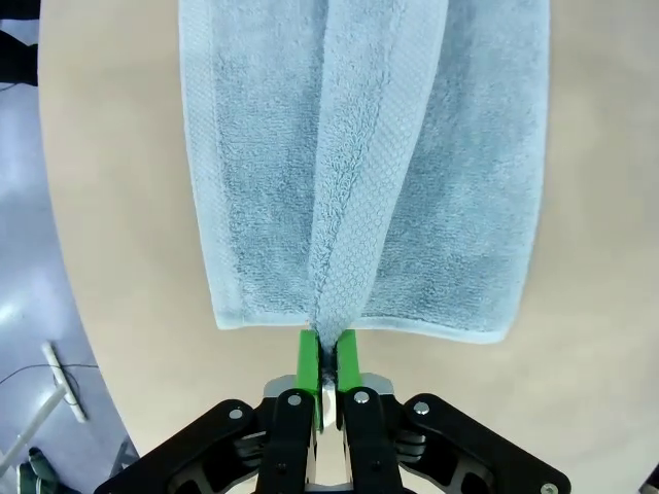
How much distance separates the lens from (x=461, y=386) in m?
0.23

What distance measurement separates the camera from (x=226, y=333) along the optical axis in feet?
0.72

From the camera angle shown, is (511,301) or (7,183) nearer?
(511,301)

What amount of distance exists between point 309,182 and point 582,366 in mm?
231

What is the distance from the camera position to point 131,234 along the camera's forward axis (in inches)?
7.88

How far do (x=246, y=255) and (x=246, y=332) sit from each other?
0.171ft

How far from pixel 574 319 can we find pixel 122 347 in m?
0.31

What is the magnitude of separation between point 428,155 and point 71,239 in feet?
0.72

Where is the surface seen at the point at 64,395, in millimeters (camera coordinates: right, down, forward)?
(-1300, 700, 1424)

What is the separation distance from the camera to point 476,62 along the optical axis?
0.15 metres

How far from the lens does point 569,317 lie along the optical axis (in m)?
0.21

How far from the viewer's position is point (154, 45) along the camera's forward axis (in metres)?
0.16

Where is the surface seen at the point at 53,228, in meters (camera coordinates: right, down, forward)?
(-1.069, -0.097, 1.176)

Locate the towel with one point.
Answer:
(360, 166)

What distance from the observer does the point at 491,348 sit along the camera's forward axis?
8.50 inches

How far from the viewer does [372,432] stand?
89 mm

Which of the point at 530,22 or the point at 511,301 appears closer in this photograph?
the point at 530,22

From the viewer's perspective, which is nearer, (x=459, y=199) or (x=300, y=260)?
(x=459, y=199)
